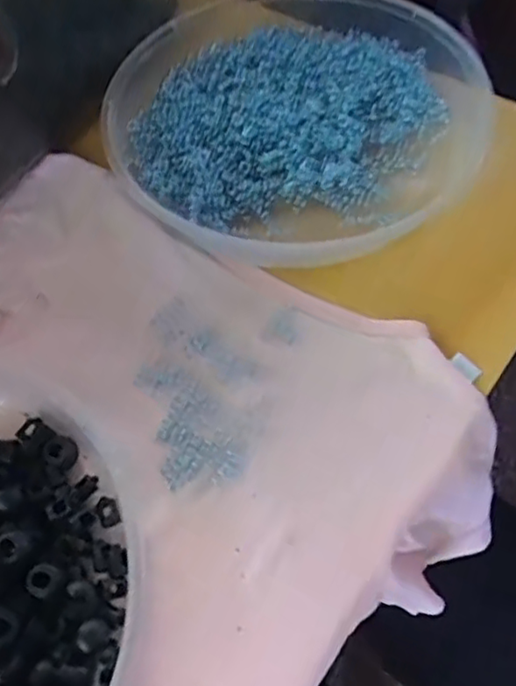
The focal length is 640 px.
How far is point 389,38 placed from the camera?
445 mm

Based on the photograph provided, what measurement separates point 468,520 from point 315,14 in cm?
35.7

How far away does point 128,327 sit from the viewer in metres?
0.366

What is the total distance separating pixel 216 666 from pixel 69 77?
0.370 m

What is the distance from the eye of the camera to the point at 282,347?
0.350 metres

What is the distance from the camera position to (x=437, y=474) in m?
0.316

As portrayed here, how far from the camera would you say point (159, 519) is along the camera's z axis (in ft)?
1.018

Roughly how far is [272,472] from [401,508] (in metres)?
0.066

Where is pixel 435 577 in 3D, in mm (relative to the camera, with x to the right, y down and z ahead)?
(101, 134, 363)

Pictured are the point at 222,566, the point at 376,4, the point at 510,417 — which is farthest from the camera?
the point at 510,417

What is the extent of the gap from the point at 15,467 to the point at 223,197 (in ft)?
0.641

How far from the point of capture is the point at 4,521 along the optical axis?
30.3 centimetres

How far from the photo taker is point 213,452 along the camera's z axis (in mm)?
325

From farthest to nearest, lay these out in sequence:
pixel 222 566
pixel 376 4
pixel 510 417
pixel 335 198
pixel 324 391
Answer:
pixel 510 417 → pixel 376 4 → pixel 335 198 → pixel 324 391 → pixel 222 566

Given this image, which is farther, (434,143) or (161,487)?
(434,143)

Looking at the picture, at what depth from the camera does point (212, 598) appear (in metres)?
0.294

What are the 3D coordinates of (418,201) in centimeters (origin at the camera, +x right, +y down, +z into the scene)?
(9.8, -8.7, 39.4)

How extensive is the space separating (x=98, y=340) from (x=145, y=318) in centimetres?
3.0

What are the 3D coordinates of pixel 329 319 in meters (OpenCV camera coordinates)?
(0.040, -0.013, 0.360)

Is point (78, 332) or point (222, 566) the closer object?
point (222, 566)

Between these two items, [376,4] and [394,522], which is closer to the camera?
[394,522]

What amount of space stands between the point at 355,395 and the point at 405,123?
0.192 metres

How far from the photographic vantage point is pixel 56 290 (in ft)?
1.257
